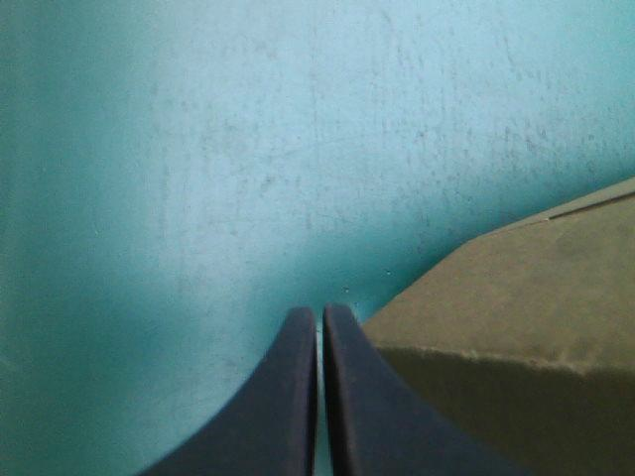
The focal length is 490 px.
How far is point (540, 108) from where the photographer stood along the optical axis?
367mm

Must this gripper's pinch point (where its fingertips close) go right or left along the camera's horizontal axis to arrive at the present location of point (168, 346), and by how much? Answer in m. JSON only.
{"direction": "left", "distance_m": 0.076}

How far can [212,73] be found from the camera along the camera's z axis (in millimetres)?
285

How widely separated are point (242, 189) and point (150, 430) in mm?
132

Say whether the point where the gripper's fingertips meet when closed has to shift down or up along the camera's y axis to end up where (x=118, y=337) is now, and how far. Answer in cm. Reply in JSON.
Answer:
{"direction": "down", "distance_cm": 3.0}

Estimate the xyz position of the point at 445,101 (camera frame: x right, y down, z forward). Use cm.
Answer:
(9.1, -7.7, 33.9)

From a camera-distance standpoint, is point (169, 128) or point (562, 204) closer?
point (169, 128)

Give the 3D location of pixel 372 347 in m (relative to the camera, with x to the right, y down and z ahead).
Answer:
(0.011, 0.025, 0.092)

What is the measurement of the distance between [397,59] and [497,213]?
0.13 meters

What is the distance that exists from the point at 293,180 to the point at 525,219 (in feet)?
0.55

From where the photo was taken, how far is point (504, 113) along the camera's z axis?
0.35 m

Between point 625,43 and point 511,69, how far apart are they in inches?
5.04

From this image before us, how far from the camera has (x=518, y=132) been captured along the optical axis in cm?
35.6

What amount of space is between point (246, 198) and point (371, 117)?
0.10 meters

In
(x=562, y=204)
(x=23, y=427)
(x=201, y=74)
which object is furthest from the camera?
(x=562, y=204)

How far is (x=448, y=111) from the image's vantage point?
1.109 feet

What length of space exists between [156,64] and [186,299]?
13.1 centimetres

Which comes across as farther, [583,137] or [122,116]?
[583,137]

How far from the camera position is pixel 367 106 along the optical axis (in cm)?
31.7

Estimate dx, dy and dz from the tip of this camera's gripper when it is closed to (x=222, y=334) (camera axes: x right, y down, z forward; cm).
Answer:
(-5.0, 3.3, 14.2)

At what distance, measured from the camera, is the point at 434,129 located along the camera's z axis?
1.088ft

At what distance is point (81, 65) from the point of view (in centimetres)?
26.1

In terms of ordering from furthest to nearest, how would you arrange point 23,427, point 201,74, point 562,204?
1. point 562,204
2. point 201,74
3. point 23,427

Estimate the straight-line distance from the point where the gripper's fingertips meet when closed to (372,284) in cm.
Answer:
18.1

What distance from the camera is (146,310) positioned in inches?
9.88

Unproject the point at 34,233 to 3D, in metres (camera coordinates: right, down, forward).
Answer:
(-0.135, 0.010, 0.240)
